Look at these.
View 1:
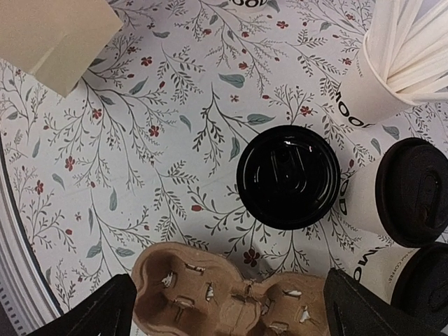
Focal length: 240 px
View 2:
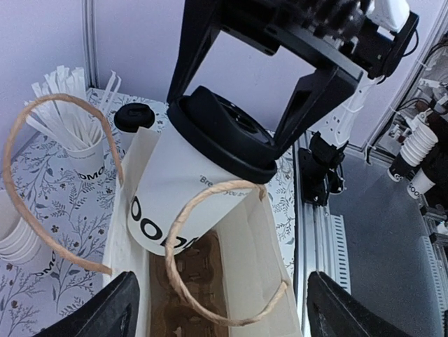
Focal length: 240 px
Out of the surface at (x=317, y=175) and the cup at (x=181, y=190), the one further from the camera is the surface at (x=317, y=175).
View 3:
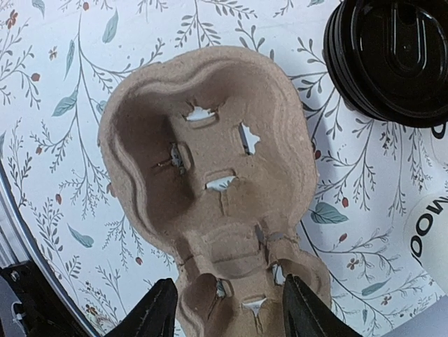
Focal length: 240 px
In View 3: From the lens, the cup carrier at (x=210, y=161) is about 157 mm away.
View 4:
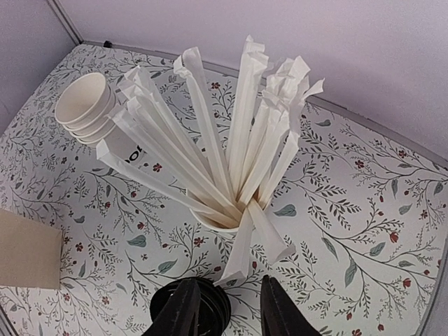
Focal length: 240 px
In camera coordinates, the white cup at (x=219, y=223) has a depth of 238 mm.
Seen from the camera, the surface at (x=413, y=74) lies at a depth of 259 mm.
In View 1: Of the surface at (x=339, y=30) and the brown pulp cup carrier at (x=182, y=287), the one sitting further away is the surface at (x=339, y=30).
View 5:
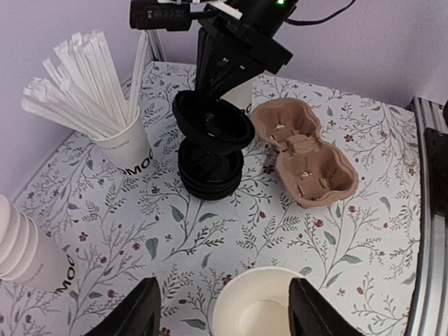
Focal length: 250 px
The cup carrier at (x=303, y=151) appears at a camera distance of 356 mm.
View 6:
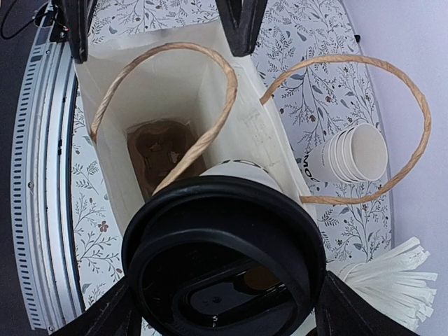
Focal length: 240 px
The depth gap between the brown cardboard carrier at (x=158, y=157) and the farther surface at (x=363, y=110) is 160 mm.
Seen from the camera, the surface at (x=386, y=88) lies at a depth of 522 mm.
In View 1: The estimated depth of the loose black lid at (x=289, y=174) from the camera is 210 mm.
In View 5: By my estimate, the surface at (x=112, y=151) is 345 mm from the camera.
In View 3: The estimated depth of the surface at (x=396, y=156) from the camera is 158 mm.
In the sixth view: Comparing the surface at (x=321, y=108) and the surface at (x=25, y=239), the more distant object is the surface at (x=321, y=108).
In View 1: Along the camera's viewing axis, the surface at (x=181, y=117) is 272 mm out.
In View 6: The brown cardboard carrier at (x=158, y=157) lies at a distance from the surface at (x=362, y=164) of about 327 mm.
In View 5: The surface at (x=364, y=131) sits 420 mm from the camera.
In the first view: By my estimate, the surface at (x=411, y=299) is 124 mm from the camera.
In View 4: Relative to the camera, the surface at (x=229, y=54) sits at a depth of 448 mm.
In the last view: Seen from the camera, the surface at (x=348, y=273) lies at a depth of 332 mm.
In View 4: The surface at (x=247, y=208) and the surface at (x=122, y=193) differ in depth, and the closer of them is the surface at (x=247, y=208).
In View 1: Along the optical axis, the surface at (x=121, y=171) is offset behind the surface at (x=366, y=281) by 69 mm.
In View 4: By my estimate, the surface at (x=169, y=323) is 60 mm from the camera.
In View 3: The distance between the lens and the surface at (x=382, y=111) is 103 mm.
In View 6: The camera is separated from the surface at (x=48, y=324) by 296 mm.
